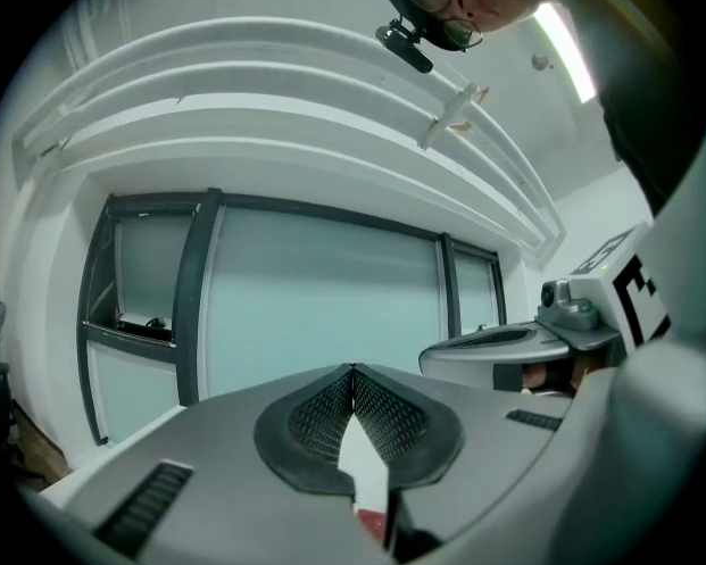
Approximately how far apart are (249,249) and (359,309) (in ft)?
2.40

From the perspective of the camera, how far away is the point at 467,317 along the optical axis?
1337 mm

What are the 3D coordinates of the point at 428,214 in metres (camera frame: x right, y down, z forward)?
(0.512, -0.469, 1.077)

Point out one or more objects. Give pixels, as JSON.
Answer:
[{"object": "red meat", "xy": [375, 525]}]

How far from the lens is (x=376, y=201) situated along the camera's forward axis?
38.62 inches

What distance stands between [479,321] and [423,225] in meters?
1.05

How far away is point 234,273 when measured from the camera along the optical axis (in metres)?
0.83

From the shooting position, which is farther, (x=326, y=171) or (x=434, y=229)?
(x=434, y=229)

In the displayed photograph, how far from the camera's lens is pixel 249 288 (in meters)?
0.84

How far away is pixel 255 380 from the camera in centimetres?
75.5

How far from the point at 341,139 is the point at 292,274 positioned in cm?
79.1

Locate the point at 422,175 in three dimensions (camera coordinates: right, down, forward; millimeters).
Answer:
(452, -702, 977)

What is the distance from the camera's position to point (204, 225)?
0.72 meters

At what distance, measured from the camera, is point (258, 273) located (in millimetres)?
873

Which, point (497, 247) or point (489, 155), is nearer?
point (489, 155)

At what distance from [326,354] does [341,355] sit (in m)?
0.09

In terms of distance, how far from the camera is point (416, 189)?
3.062ft

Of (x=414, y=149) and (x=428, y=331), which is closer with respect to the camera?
(x=414, y=149)
